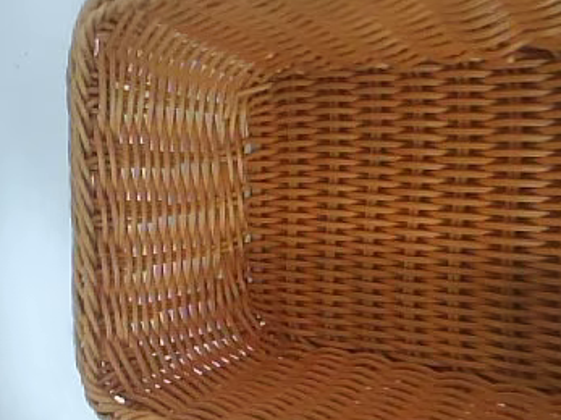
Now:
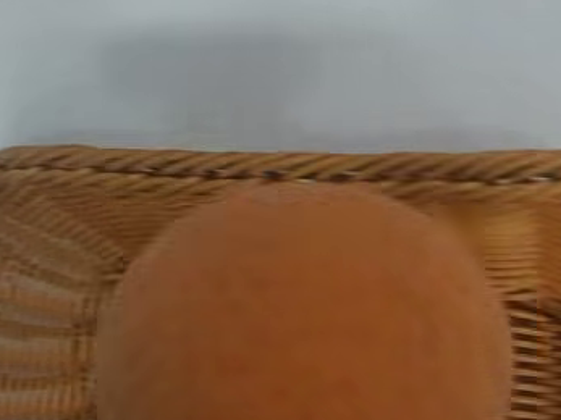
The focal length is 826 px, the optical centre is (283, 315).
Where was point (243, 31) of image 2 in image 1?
out of view
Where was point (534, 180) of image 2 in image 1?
out of view
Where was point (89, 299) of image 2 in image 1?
[229, 119]
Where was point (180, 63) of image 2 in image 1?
out of view
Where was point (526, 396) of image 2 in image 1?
out of view
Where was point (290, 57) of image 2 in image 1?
out of view
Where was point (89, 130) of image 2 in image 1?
out of view
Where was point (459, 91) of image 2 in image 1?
out of view
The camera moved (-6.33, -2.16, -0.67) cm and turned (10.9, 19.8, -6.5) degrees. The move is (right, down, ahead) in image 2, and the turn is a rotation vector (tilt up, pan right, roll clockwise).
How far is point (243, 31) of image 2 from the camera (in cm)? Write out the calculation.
Same point in image 1: out of view, so can't triangulate
Estimated depth ≈ 38.1 cm
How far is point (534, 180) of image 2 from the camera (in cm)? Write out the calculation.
Same point in image 1: out of view, so can't triangulate
Estimated depth ≈ 24.1 cm
